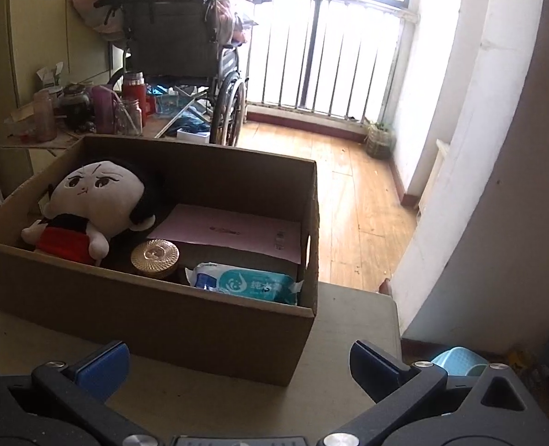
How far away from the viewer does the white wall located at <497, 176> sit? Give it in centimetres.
The depth is 69.5 centimetres.
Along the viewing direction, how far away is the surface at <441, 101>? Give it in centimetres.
Looks like 151.7 centimetres.
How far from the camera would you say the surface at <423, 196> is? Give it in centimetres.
Close to 177.7 centimetres.
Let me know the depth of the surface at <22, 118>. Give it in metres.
Somewhere near 0.880 metres.
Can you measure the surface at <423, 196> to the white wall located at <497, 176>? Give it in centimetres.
Straight line: 111.9 centimetres.
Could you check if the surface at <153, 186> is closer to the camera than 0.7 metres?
yes
